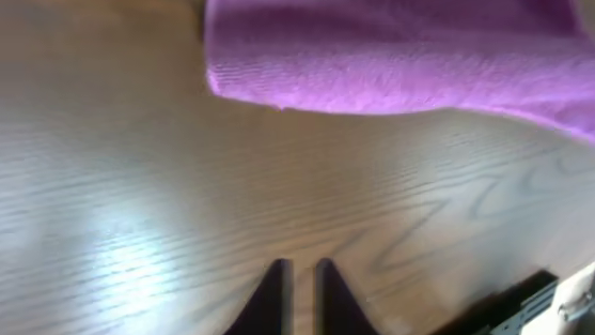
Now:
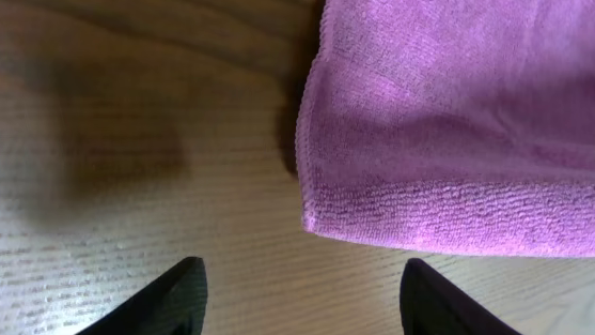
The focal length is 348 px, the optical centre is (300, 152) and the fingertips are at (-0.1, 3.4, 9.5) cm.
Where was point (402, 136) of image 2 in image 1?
[295, 30]
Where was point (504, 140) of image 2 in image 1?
[395, 32]
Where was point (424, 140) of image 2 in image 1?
[316, 33]
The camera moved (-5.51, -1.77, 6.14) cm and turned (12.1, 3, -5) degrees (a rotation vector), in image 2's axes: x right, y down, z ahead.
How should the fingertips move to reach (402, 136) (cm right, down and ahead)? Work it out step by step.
Same point in image 1: (295, 30)
Lens distortion: small
With the camera's turn undone = (295, 30) rotated by (-12.1, -3, 5) degrees = (284, 107)
Parallax in x = 284 - 402 = -118 px
Pixels from centre = 284 - 300 = -16 px
Depth = (focal length * move right - pixels from centre * move ahead) / parallax = (348 * (-5.51) - (-16) * 6.14) / (-118) = (-1917.48 - (-98.24)) / (-118) = -1819.24 / (-118) = 15.4 cm
Right of the camera = (x - centre x) * depth / focal length = (402 - 300) * 15.4 / 348 = 4.5 cm
Down from the camera = (y - centre y) * depth / focal length = (136 - 152) * 15.4 / 348 = -0.7 cm
Offset = (right, down, depth) - fingertips = (4.5, -0.7, 15.4) - (-0.1, 3.4, 9.5) = (4.6, -4.1, 5.9) cm
Would closing now pinch that exact spot? no
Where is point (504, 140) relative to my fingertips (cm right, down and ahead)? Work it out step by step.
Same point in image 1: (395, 32)
Lens distortion: small
With the camera's turn undone = (395, 32) rotated by (-12.1, -3, 5) degrees = (378, 118)
Parallax in x = 378 - 504 = -126 px
Pixels from centre = 378 - 300 = 78 px
Depth = (focal length * move right - pixels from centre * move ahead) / parallax = (348 * (-5.51) - 78 * 6.14) / (-126) = (-1917.48 - 478.92) / (-126) = -2396.4 / (-126) = 19.0 cm
Right of the camera ~ 11.3 cm
Down from the camera ~ -0.7 cm
Offset = (right, down, depth) - fingertips = (11.3, -0.7, 19.0) - (-0.1, 3.4, 9.5) = (11.4, -4.1, 9.5) cm
Would closing now pinch that exact spot? no
